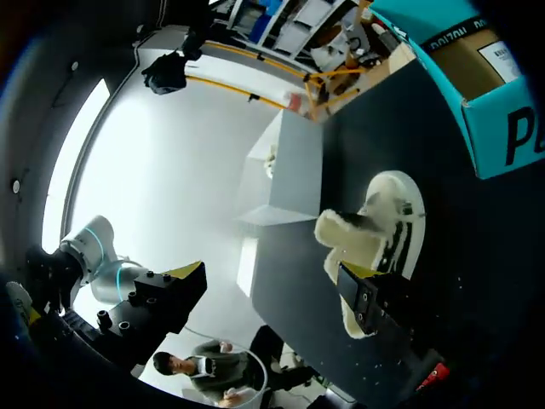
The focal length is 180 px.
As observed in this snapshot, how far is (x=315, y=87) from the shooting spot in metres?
1.885

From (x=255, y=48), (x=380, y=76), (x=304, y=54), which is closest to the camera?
(x=380, y=76)

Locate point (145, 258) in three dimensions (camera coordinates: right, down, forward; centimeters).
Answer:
(-111.7, 49.3, 122.5)

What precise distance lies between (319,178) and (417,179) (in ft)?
0.909

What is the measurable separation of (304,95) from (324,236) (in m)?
2.273

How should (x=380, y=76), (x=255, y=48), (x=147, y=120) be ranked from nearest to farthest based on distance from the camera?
(x=380, y=76), (x=147, y=120), (x=255, y=48)

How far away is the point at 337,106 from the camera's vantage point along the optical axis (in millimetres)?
1621

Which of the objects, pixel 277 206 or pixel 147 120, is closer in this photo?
pixel 277 206

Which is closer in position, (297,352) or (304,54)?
(297,352)

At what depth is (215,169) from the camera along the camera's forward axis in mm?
1607

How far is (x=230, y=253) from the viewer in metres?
1.555

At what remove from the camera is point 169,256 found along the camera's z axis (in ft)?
4.349

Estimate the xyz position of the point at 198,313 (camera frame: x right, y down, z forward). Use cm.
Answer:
(-69.3, 104.1, 133.8)

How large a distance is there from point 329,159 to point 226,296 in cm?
153.5

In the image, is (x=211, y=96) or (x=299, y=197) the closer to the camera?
(x=299, y=197)

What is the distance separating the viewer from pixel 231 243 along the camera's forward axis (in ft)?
5.160

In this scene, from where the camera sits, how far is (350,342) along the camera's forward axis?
0.236 meters

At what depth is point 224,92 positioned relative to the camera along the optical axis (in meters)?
1.755

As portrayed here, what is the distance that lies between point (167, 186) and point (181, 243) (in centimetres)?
51.8

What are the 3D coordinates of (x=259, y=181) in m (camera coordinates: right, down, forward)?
(-0.060, -0.085, 0.762)

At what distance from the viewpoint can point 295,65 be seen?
1.758 metres

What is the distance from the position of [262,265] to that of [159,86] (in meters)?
1.419

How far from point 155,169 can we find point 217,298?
1.313 meters
